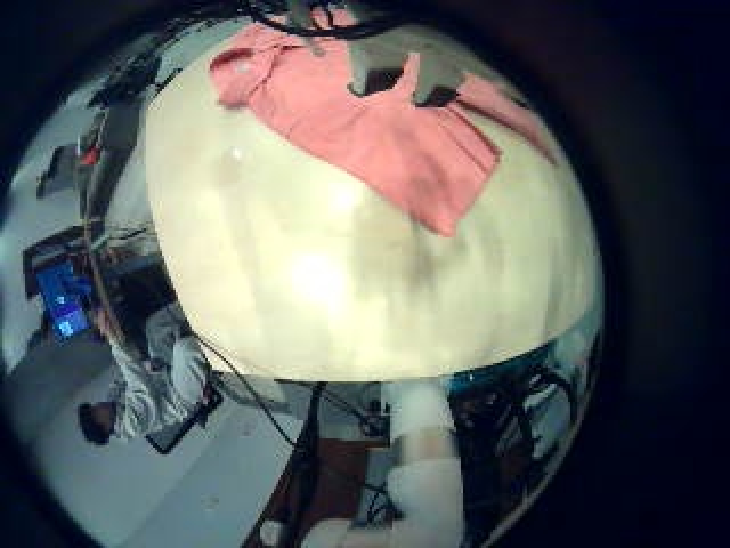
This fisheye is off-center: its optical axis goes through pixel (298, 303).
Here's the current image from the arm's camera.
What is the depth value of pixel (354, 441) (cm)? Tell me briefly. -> In camera coordinates, pixel (354, 441) has a depth of 111.3 centimetres.
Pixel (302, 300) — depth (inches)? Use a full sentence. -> From the viewpoint of this photo, pixel (302, 300) is 8.7 inches away.
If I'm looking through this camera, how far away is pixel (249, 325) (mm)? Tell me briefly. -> The depth of pixel (249, 325) is 274 millimetres.
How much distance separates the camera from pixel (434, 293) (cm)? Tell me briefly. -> In camera coordinates, pixel (434, 293) has a depth of 16.1 centimetres.
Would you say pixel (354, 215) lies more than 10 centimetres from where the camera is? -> yep
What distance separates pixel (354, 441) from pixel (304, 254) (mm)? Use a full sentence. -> Pixel (304, 254) lies at a distance from pixel (354, 441) of about 1569 millimetres.
